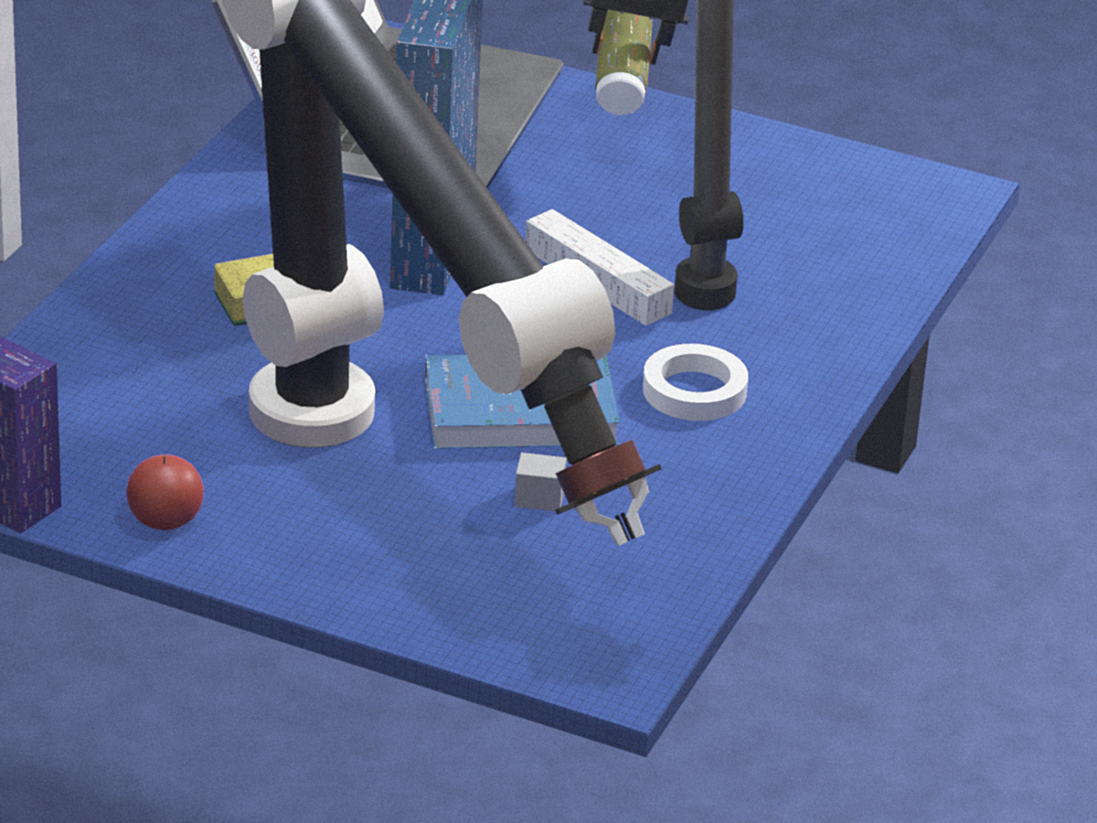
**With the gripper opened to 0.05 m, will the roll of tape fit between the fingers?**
nope

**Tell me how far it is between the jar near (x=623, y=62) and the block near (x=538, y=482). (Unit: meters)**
About 0.68 m, straight-line.

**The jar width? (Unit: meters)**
Maybe 0.06 m.

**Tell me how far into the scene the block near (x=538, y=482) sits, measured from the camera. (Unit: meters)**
3.97 m.

